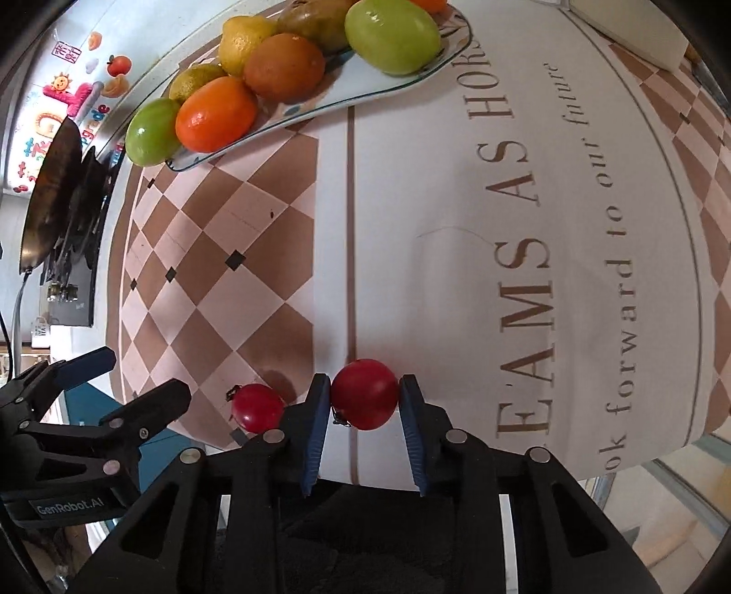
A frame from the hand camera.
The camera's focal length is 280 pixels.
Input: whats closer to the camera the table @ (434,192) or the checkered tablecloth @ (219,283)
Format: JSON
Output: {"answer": "table"}
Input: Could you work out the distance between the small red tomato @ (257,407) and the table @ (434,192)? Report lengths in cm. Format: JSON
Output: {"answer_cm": 14.6}
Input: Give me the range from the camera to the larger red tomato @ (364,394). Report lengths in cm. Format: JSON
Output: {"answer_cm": 11.0}
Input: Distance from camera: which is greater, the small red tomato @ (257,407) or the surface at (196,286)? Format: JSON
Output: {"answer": "surface at (196,286)"}
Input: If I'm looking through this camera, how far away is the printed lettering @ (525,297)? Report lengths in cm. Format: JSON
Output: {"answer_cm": 11.7}
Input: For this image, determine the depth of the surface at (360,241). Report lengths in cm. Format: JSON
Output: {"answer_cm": 14.5}
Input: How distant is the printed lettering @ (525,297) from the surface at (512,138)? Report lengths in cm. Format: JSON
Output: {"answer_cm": 9.1}
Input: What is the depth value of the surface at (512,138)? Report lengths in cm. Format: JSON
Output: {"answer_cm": 12.0}
